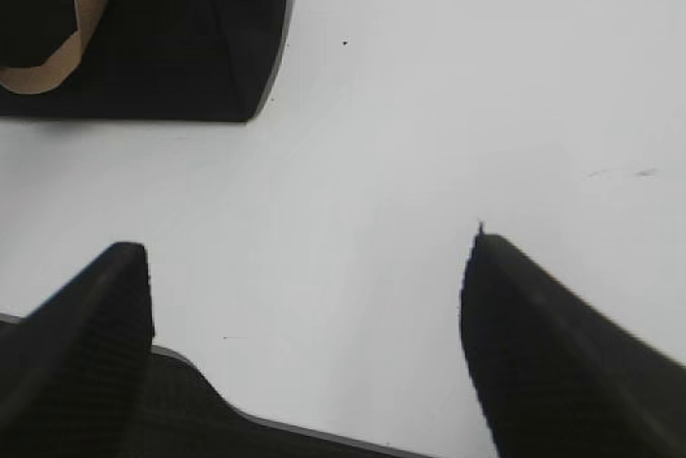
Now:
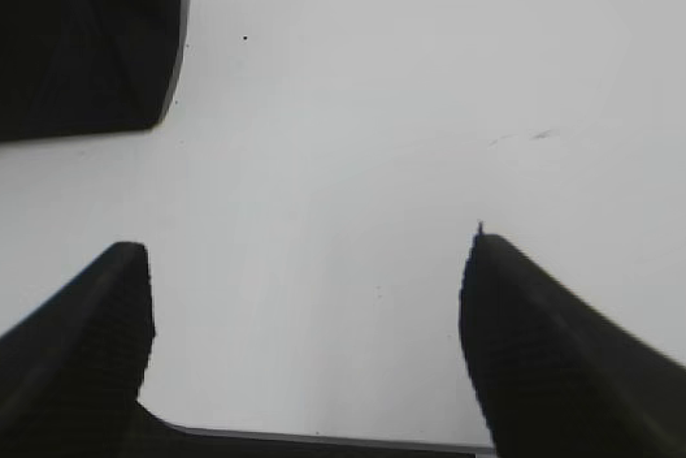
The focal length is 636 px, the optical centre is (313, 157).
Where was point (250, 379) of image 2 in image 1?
[320, 378]
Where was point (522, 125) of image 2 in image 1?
[626, 160]
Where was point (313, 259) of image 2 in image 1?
[394, 269]
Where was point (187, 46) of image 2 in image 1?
[289, 45]
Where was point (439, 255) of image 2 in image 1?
hidden
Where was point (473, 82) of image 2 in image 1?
[577, 110]
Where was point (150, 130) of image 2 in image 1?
[245, 125]
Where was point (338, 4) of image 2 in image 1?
[442, 17]
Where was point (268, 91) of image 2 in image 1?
[363, 97]
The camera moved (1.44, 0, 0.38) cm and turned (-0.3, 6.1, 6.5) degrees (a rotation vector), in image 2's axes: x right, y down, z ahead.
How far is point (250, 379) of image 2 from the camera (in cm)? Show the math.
Match in image 1: (320, 378)
Lens distortion: small
Without the rotation = (320, 378) rotated by (0.3, -6.1, -6.5) degrees = (277, 376)
Parallax in x = 277 - 250 = 27 px
Pixels from centre = 277 - 313 = -36 px
Depth = (focal length · move right - pixels from centre · move ahead) / parallax = (636 · 1.44 - (-36) · 0.38) / 27 = (915.84 - (-13.68)) / 27 = 929.52 / 27 = 34.4 cm
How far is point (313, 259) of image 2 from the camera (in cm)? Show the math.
Match in image 1: (394, 269)
Lens distortion: small
Without the rotation = (394, 269) rotated by (0.3, -6.1, -6.5) degrees = (338, 259)
Parallax in x = 338 - 313 = 25 px
Pixels from centre = 338 - 313 = 25 px
Depth = (focal length · move right - pixels from centre · move ahead) / parallax = (636 · 1.44 - 25 · 0.38) / 25 = (915.84 - 9.5) / 25 = 906.34 / 25 = 36.3 cm
